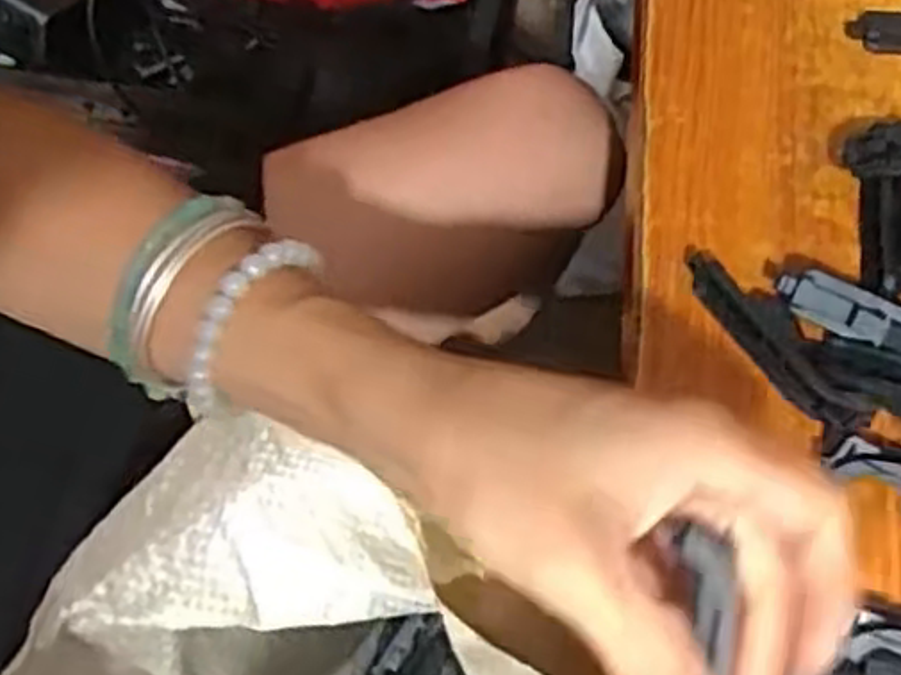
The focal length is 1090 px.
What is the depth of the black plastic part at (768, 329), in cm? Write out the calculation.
Opposite edges: (694, 250), (849, 430)
True size ~ 7.9 cm
Size in pixels = sqrt((849 - 694)**2 + (430 - 250)**2) = 238 px
Distance from the camera = focal length * true size / size in pixels = 1090 * 7.9 / 238 = 36.2 cm
